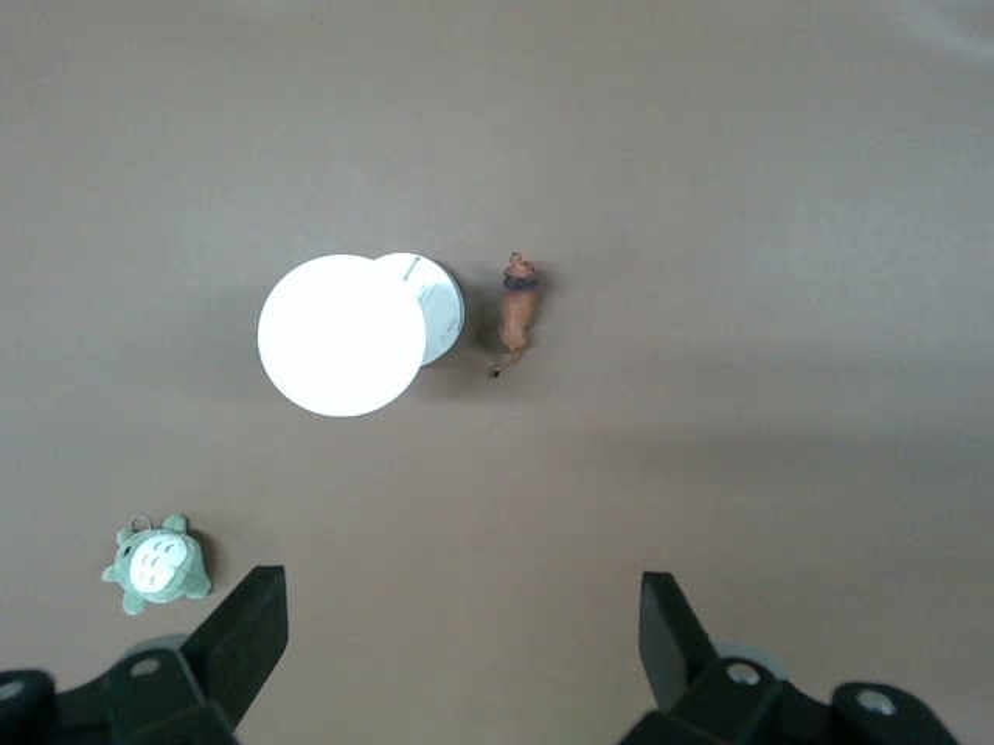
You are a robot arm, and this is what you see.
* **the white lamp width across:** 11.1 centimetres
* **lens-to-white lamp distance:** 42.6 centimetres
